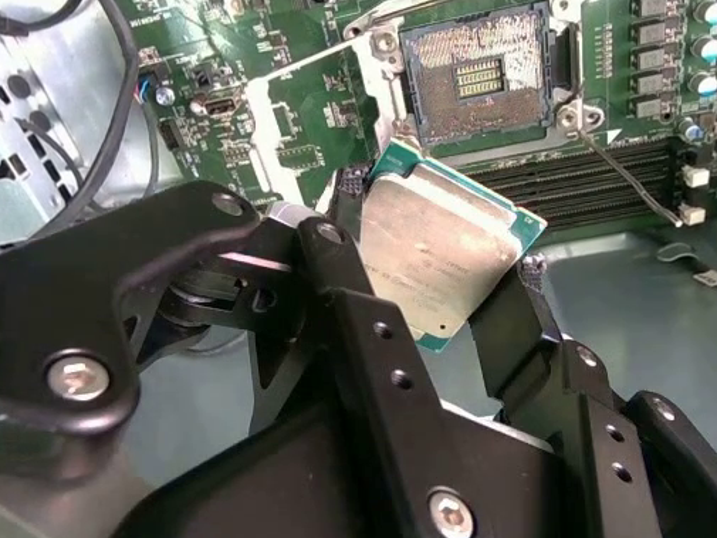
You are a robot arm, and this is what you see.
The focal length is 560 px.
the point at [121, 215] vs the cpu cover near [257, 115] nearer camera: point at [121, 215]
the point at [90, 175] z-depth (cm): 21
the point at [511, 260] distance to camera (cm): 14
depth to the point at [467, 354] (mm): 239
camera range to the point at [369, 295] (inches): 4
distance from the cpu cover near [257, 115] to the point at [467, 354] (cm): 14
